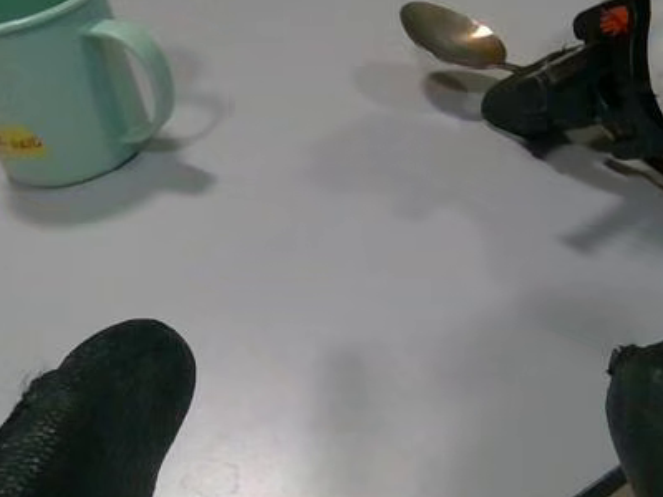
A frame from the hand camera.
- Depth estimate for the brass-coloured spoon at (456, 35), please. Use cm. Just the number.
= 34.4
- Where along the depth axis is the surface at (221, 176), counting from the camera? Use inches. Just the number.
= 12.4
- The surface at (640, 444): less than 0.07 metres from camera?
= nope
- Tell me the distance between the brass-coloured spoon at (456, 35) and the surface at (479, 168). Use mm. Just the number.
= 86
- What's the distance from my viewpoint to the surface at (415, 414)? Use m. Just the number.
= 0.208
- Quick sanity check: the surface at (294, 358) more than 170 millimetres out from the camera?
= yep
